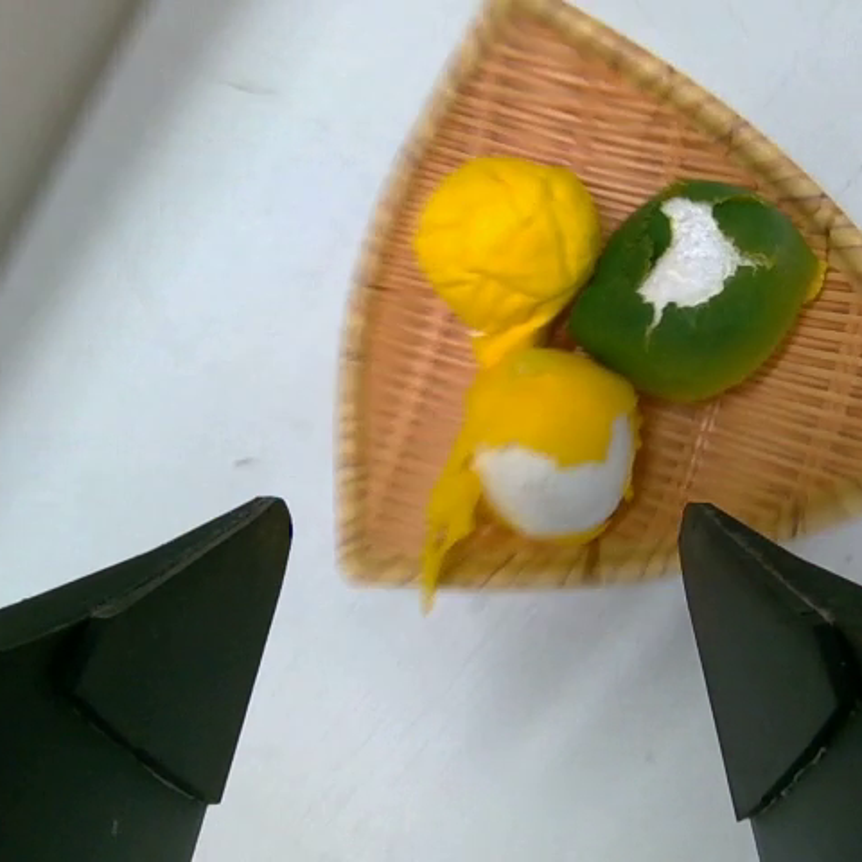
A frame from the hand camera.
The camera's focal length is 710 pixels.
(1) From the viewpoint of someone looking back toward the camera, is the yellow fruit seen at <505, 239> right of the green round fruit seen at <699, 299>?
Solution: yes
(2) To move the woven orange-tan fruit bowl seen at <789, 449> closer to the middle of the picture, which way would it have to go, right or left?
Solution: left
(3) Using the usual image convention with the origin at the top-left corner, which has a greater row index: the yellow-and-white peeled fruit seen at <554, 449> or the green round fruit seen at <699, 299>?
Solution: the yellow-and-white peeled fruit
(4) Counting the green round fruit seen at <699, 299> and the yellow-and-white peeled fruit seen at <554, 449>, how many lie further left in the image than the yellow-and-white peeled fruit seen at <554, 449>: none or one?
Solution: none
(5) Sweeping your gaze up the frame from its lower edge, which would you notice first, the green round fruit seen at <699, 299> or the yellow-and-white peeled fruit seen at <554, 449>?
Solution: the yellow-and-white peeled fruit
